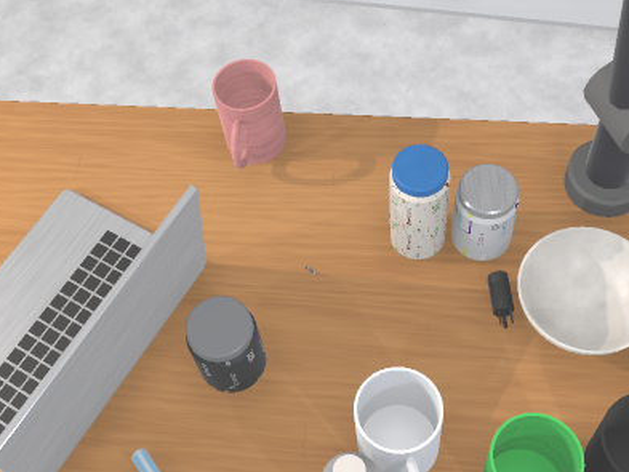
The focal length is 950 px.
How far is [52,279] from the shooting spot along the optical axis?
3.605ft

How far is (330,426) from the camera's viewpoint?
1.00 meters

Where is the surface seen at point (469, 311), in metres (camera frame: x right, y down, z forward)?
(0.172, 0.083, 1.053)

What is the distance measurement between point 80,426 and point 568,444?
49.1 centimetres

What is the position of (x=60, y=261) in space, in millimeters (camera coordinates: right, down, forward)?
(-298, 30, 1109)

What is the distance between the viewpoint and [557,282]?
3.464 feet

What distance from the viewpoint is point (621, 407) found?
912 millimetres

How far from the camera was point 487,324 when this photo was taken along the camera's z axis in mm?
1044

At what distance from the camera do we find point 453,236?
1.08 metres

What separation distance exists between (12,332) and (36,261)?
90 mm

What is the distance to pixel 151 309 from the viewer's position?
997mm

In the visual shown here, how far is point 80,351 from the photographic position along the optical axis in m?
0.87
